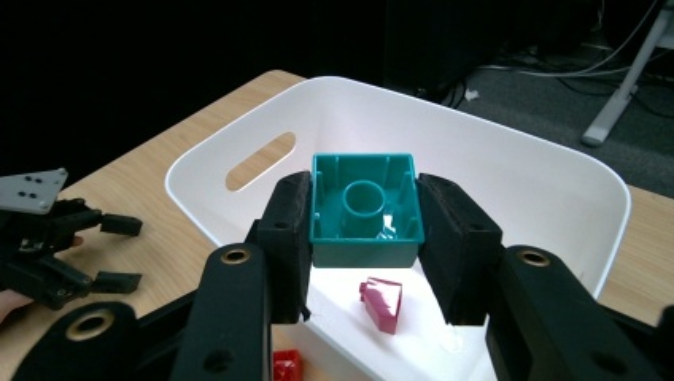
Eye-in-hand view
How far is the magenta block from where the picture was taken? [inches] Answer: 10.9
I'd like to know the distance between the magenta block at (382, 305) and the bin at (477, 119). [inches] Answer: 6.3
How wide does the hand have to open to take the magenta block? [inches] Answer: 1.2
